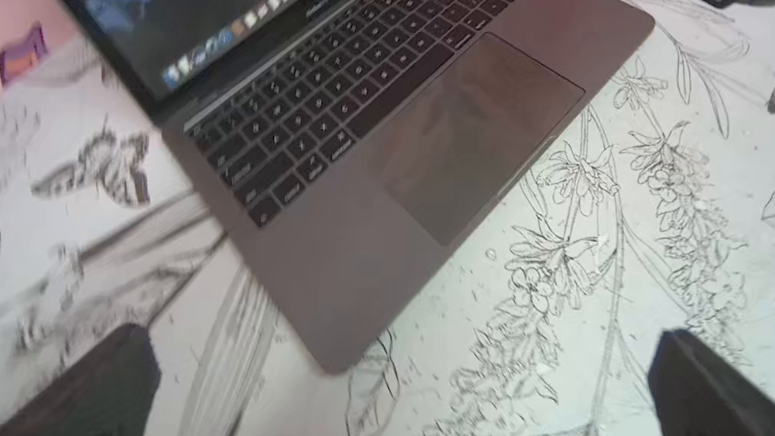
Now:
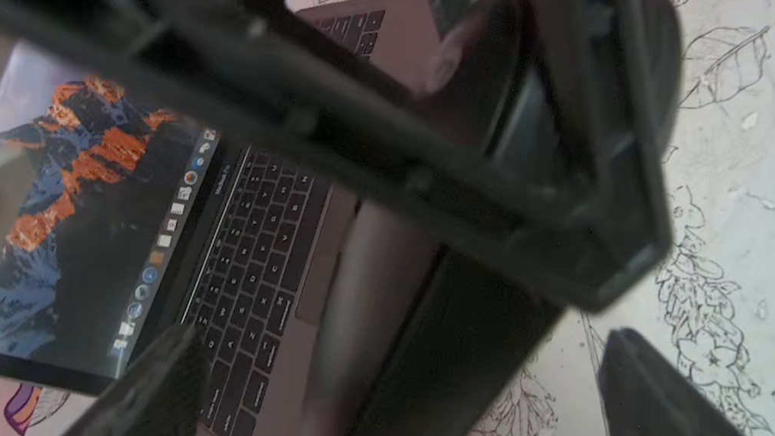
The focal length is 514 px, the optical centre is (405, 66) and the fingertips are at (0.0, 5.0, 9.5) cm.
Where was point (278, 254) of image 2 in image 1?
[353, 101]
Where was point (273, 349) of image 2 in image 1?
[319, 168]
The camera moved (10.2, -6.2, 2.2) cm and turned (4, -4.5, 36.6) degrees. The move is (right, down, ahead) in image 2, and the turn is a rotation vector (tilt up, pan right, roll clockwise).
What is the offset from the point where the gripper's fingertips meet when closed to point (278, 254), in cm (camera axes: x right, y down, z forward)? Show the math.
Match in image 1: (353, 101)
Lens distortion: small
Corrected for the turn = (353, 101) rotated by (-4, 4.5, -36.6) degrees = (433, 147)
Disparity in x = 433 - 278 = 155 px
Pixels from centre = 433 - 405 = 28 px
Depth = (focal length * move right - pixels from centre * move ahead) / disparity = (514 * 10.2 - 28 * 2.2) / 155 = (5242.8 - 61.6) / 155 = 5181.2 / 155 = 33.4 cm
Right of the camera ~ -8.2 cm
Down from the camera ~ 11.5 cm
From the fingertips = (right, down, depth) - fingertips = (-8.2, 11.5, 33.4) - (0.0, 5.0, 9.5) = (-8.2, 6.5, 23.9) cm
If I closed now, would that point be between the fingertips? no
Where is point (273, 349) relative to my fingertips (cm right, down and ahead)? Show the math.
Match in image 1: (319, 168)
Lens distortion: small
Corrected for the turn = (319, 168) rotated by (-4, 4.5, -36.6) degrees = (446, 222)
Disparity in x = 446 - 273 = 173 px
Pixels from centre = 446 - 405 = 41 px
Depth = (focal length * move right - pixels from centre * move ahead) / disparity = (514 * 10.2 - 41 * 2.2) / 173 = (5242.8 - 90.2) / 173 = 5152.6 / 173 = 29.8 cm
Right of the camera ~ -7.6 cm
Down from the camera ~ 15.4 cm
From the fingertips = (right, down, depth) - fingertips = (-7.6, 15.4, 29.8) - (0.0, 5.0, 9.5) = (-7.6, 10.4, 20.3) cm
If I closed now, would that point be between the fingertips? no
